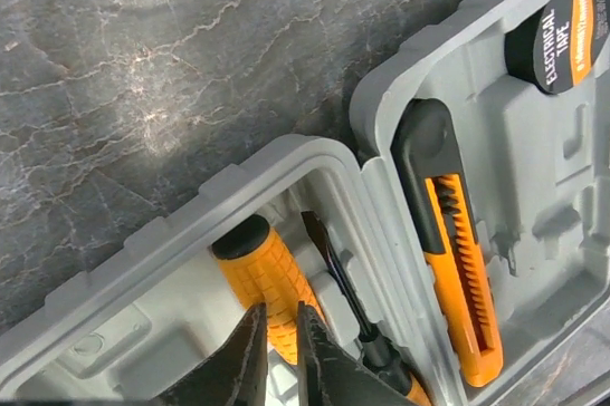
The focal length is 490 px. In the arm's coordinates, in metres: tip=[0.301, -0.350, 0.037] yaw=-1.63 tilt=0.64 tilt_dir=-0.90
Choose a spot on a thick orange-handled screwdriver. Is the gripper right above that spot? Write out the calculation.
Thick orange-handled screwdriver: at (258, 267)
Where the gripper would land: (245, 277)
Error right in the picture ~ -0.007 m (measured in the arm's xy plane; from this camera angle, the point appears right of the landing spot)
Error up in the picture ~ 0.019 m
Picture right, in the arm's axes = (cos(yaw), sin(yaw)) = (cos(-1.63), sin(-1.63)) = (-0.059, -0.998)
Picture up, in the arm's axes = (-sin(yaw), cos(yaw)) = (0.998, -0.059)
Move = error right * picture right + error up * picture up = -0.007 * (-0.059, -0.998) + 0.019 * (0.998, -0.059) = (0.019, 0.006) m
Goal = tip + move = (0.301, -0.350) + (0.019, 0.006) = (0.320, -0.344) m
Length of the move = sqrt(0.019**2 + 0.006**2) = 0.01992 m
Lined up (within 0.02 m)? 0.01992 < 0.02, so yes
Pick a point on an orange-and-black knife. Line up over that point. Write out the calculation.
Orange-and-black knife: at (427, 155)
Where the gripper would land: (245, 277)
Error right in the picture ~ 0.055 m
Error up in the picture ~ 0.042 m
Picture right, in the arm's axes = (cos(yaw), sin(yaw)) = (cos(-1.63), sin(-1.63)) = (-0.059, -0.998)
Picture up, in the arm's axes = (-sin(yaw), cos(yaw)) = (0.998, -0.059)
Move = error right * picture right + error up * picture up = 0.055 * (-0.059, -0.998) + 0.042 * (0.998, -0.059) = (0.039, -0.057) m
Goal = tip + move = (0.301, -0.350) + (0.039, -0.057) = (0.340, -0.407) m
Length of the move = sqrt(0.039**2 + (-0.057)**2) = 0.069 m
Lined up to begin with (within 0.02 m)? 0.069 >= 0.02, so no
